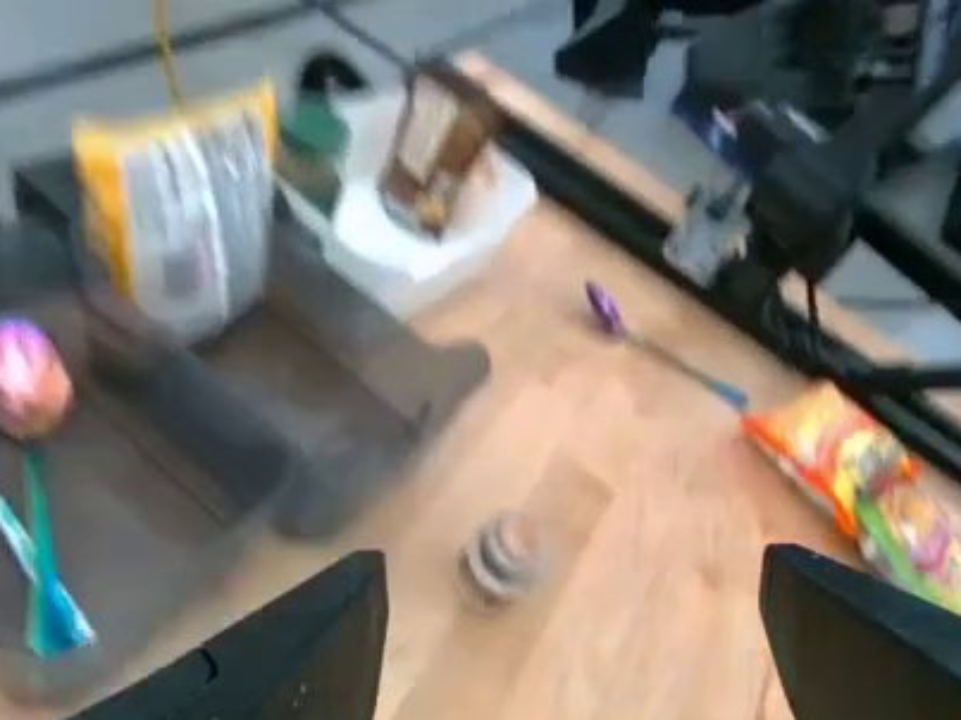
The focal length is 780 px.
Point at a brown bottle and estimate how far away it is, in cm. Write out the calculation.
Pixel: (447, 127)
Edges: (407, 224), (458, 90)
Apparent size = sqrt((458 - 407)^2 + (224 - 90)^2) = 143 px
Real size: about 10.7 cm
Depth = focal length * real size / apparent size = 780 * 10.7 / 143 = 58.4 cm
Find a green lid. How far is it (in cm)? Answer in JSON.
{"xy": [313, 129], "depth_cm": 49.2}
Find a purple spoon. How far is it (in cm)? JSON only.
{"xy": [604, 308], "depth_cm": 63.4}
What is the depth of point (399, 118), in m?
0.58
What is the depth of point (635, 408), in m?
0.60
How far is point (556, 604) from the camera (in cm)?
45.6
